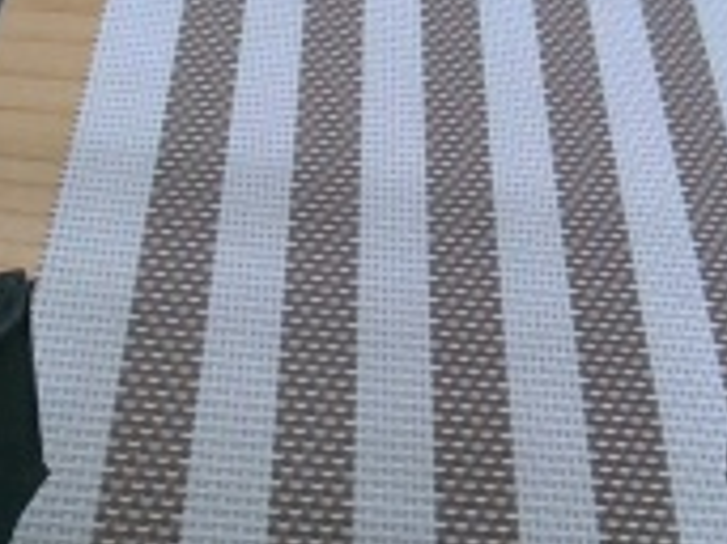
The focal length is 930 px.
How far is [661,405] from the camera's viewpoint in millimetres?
141

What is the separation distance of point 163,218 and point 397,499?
0.187ft

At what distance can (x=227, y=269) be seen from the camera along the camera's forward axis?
0.142 metres

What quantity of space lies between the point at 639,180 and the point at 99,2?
103 mm

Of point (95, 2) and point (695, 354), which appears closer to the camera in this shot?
point (695, 354)

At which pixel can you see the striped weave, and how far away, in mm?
(427, 189), 156 mm

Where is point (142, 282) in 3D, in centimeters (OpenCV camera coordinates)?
(-3.4, 0.2, 13.8)

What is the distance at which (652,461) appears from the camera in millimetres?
136

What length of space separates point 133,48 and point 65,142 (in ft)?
0.080

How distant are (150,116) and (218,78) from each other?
15 mm

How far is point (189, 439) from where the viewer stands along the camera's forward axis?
126 millimetres

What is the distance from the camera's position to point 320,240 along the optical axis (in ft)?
0.484

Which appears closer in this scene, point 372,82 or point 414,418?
point 414,418

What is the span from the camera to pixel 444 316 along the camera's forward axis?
0.143m

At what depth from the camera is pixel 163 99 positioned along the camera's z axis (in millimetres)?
159

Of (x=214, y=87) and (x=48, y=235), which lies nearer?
(x=48, y=235)

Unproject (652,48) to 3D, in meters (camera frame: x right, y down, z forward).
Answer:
(0.056, -0.044, 0.183)

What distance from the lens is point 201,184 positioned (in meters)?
0.150
